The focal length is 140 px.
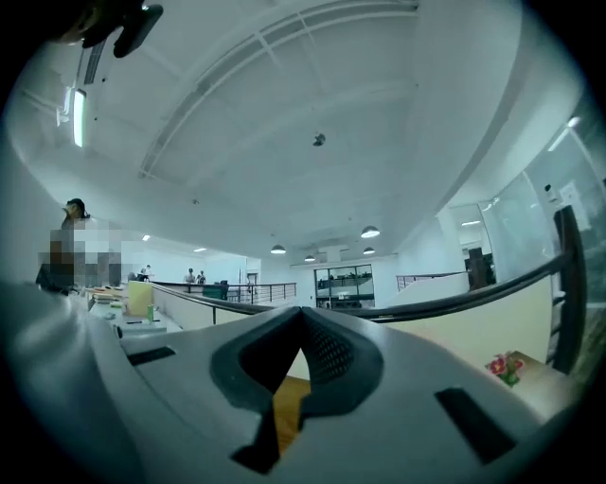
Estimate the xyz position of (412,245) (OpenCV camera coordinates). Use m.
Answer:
(3.687, 0.210, 4.166)

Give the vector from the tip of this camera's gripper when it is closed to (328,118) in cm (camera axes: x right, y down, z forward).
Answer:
(41.2, -205.2, 182.9)

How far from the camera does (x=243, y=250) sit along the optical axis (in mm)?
6144

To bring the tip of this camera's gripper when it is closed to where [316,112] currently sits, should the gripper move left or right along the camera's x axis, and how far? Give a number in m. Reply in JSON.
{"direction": "right", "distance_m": 0.215}

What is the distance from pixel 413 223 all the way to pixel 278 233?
5173mm

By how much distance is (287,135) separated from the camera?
2237mm

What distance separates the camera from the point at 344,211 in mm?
4871

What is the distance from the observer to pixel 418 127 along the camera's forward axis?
1.587m

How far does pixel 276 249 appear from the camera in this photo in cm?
488.8

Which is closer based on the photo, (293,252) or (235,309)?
(235,309)

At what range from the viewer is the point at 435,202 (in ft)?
6.362

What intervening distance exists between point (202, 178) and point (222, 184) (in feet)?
1.850

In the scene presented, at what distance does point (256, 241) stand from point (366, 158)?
542.0 centimetres

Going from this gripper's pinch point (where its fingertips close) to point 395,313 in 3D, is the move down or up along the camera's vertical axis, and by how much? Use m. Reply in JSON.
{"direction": "down", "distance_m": 0.207}

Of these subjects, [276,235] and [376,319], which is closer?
[376,319]

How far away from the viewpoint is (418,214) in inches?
109.15

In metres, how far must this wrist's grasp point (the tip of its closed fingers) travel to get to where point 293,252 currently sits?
7.602

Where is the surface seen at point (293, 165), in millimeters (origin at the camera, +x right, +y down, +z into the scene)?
(-234, -1638, 2979)

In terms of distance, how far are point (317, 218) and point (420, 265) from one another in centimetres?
384.2

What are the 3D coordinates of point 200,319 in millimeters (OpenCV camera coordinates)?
(-708, 556, 777)

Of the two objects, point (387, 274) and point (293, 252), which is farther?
point (293, 252)

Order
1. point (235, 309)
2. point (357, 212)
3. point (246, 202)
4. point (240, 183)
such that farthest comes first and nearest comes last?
point (357, 212) > point (246, 202) > point (240, 183) > point (235, 309)

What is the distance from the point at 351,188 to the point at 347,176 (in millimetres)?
531

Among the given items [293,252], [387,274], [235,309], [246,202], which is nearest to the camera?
[235,309]

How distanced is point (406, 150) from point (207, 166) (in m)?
4.387

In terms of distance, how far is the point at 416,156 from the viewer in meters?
2.083

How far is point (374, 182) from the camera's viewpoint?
352.2 centimetres
